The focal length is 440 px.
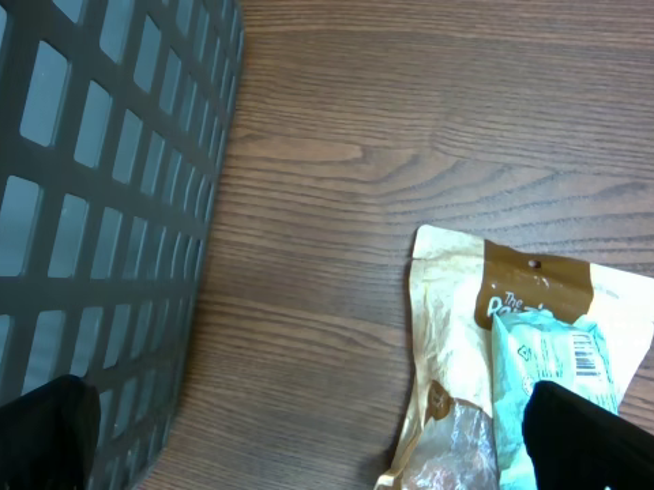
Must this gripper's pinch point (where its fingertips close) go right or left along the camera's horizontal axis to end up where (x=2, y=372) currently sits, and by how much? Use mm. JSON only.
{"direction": "left", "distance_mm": 78}

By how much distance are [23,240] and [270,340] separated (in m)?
0.217

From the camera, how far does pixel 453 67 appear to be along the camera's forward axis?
1.047ft

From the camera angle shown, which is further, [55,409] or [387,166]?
[387,166]

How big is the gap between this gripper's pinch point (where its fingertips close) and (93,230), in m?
0.095

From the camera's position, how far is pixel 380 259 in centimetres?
31.0

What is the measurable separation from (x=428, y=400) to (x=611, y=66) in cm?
25.6

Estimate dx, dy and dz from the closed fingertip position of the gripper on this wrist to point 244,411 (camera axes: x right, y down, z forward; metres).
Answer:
(-0.052, 0.084, 0.215)

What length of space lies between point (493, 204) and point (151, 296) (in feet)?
0.744

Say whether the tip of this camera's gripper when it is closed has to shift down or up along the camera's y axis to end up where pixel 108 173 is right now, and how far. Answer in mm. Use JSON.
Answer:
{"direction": "up", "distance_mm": 58}

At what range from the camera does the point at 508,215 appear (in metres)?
0.305

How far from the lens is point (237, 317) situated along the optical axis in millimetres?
316

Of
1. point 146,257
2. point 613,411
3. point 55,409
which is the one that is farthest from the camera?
point 613,411

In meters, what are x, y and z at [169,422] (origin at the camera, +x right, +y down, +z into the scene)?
(-0.104, 0.118, 0.286)

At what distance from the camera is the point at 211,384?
1.028 feet

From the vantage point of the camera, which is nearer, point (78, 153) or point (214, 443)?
point (78, 153)

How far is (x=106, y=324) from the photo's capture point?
164mm

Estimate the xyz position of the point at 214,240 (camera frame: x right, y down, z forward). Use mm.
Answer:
(-83, -4, 323)

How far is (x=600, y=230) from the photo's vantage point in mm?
299

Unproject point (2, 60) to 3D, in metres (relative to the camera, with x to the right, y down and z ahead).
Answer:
(-0.073, -0.041, 0.094)

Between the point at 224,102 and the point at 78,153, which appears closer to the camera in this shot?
the point at 78,153

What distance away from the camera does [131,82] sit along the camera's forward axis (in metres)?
0.151

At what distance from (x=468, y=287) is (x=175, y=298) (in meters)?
0.175

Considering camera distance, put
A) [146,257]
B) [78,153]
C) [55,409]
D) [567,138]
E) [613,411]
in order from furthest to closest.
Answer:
[567,138] → [613,411] → [146,257] → [78,153] → [55,409]

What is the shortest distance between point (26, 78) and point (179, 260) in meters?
0.148

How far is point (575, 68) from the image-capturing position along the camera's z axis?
1.020 ft

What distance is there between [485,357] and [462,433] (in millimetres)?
45
